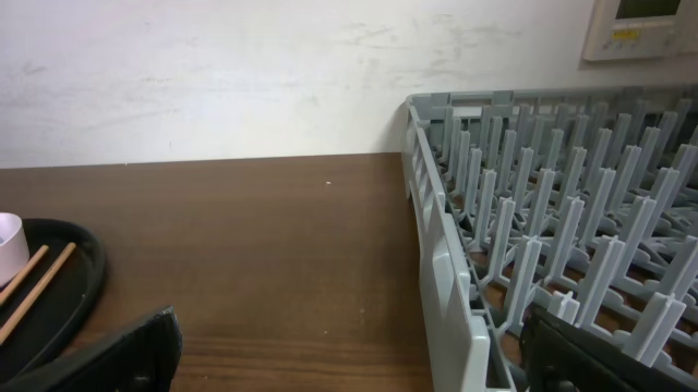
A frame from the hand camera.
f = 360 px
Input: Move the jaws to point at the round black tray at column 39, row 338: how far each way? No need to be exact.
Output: Left 26 centimetres, then down 17 centimetres
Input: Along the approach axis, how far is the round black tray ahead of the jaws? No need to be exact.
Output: 15 centimetres
